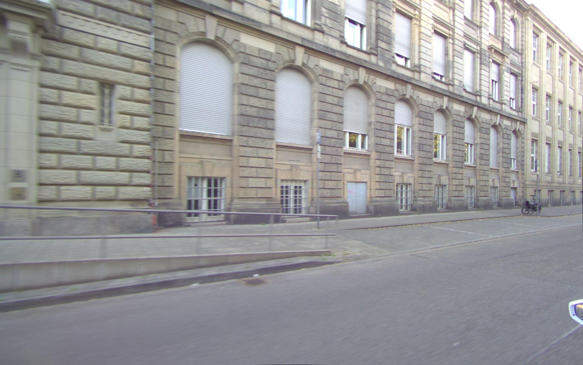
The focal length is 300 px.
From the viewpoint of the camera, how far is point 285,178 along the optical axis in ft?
38.8

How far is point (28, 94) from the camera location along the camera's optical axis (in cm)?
632

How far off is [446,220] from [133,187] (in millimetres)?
12360

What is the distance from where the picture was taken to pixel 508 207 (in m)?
21.4

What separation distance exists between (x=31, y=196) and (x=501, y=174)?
26.5 meters

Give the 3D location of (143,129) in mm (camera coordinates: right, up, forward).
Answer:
(-3891, 1377, 7724)

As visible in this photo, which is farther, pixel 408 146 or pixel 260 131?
pixel 408 146

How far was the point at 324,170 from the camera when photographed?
12457 millimetres

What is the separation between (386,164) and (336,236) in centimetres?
755

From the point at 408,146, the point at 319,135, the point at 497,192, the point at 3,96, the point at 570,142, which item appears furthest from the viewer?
the point at 570,142

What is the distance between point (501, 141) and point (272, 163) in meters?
19.9

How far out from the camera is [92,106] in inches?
278

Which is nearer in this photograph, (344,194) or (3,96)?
(3,96)

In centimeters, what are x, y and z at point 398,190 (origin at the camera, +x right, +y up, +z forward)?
(561, -29, 1595)

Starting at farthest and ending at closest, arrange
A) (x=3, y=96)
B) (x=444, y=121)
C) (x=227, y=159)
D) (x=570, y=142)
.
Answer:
(x=570, y=142)
(x=444, y=121)
(x=227, y=159)
(x=3, y=96)

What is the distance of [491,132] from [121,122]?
78.9 ft

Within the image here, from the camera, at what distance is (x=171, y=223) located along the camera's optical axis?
8935 millimetres

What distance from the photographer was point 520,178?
2434 cm

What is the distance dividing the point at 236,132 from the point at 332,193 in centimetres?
489

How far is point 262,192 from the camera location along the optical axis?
426 inches

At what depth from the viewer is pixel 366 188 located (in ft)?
46.4

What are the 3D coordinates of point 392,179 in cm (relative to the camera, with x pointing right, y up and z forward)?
(508, 24, 1536)
